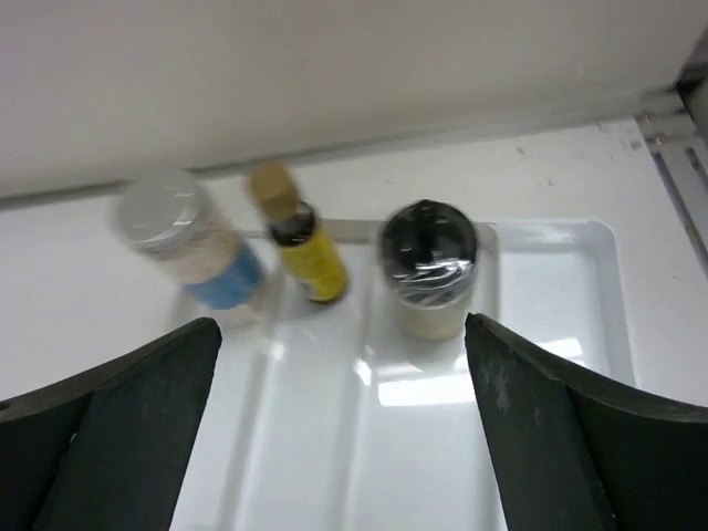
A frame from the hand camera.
(1) So how far away from us is the blue jar seen at (189, 237) in this picture?
Solution: ~26.1 centimeters.
(2) Estimate how far from the lens the amber bottle seen at (297, 249) is.
Solution: ~29.1 centimeters.
(3) Distance of the point at (49, 253) from the lens?
Solution: ~45.5 centimeters.
(4) Give me the range from the camera to the point at (457, 236).
Solution: ~26.0 centimeters.
(5) Is the distance from the camera to the point at (144, 308) greater than the distance to the point at (424, 372)? Reply YES or NO.
Solution: YES.
(6) Can you tell how much farther the camera is from the point at (406, 358) than from the point at (630, 508)?
Solution: ~28.2 centimeters.
(7) How far is the point at (160, 362) from me, looking through this camera?
Solution: ~10.5 centimeters.
